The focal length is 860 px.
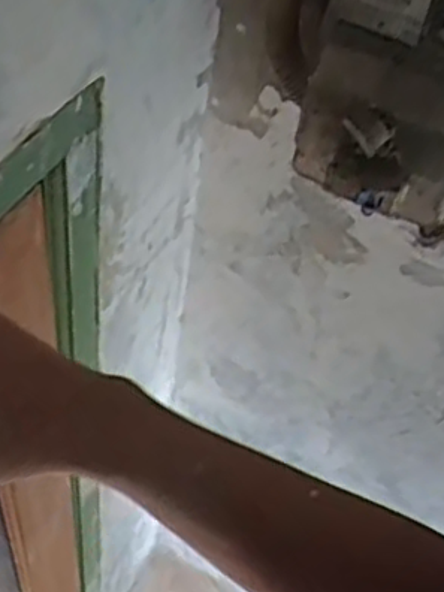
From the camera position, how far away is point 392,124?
0.508m

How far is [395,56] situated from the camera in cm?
49.1

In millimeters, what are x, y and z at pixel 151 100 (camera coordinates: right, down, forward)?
(-44, -118, 552)

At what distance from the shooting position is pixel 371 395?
0.754m

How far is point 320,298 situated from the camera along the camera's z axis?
0.708 metres

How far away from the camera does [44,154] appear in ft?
1.521

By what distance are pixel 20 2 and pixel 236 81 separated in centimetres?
24.8

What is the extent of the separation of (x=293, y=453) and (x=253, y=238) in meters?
0.272

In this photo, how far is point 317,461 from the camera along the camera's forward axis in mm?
855

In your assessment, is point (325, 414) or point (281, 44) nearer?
point (281, 44)

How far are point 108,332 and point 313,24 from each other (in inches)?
10.23

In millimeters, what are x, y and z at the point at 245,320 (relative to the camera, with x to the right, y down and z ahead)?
(21, 24, 771)

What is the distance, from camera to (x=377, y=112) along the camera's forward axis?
19.88 inches

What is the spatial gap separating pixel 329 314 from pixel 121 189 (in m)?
0.231

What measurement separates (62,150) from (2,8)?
0.376 feet

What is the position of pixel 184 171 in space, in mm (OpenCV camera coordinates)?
(-29, -90, 660)

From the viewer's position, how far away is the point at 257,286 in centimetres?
73.1

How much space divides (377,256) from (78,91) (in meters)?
0.278

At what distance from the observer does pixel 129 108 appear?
52.7 cm
